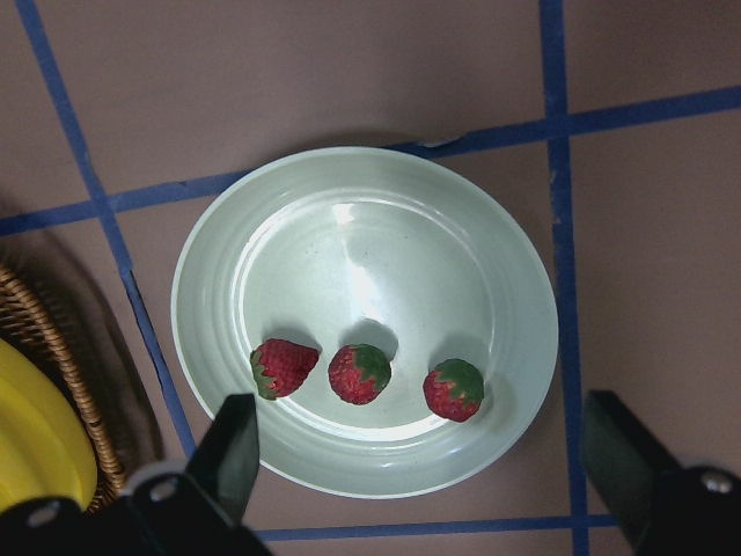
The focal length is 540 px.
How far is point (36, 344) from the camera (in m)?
0.312
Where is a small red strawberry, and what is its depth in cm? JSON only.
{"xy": [281, 361], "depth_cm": 28.3}
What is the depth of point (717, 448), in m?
0.302
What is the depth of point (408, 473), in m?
0.311
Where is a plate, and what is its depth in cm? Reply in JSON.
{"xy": [338, 246], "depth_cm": 27.6}
